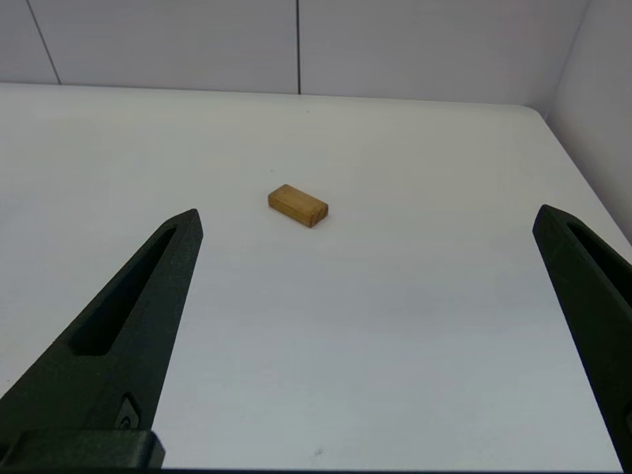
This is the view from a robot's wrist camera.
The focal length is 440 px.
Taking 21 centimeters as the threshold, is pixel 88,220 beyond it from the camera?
yes
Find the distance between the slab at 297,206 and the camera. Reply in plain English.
The slab at 297,206 is at a depth of 43.5 centimeters.
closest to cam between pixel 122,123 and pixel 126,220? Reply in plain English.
The nearer to the camera, of pixel 122,123 and pixel 126,220, is pixel 126,220.
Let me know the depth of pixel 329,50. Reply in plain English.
Looking through the camera, pixel 329,50 is about 62.3 centimeters away.
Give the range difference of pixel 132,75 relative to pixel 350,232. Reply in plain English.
The range offset of pixel 132,75 beyond pixel 350,232 is 21.2 centimeters.
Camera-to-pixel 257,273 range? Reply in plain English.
The camera sees pixel 257,273 at a depth of 38.5 centimeters.
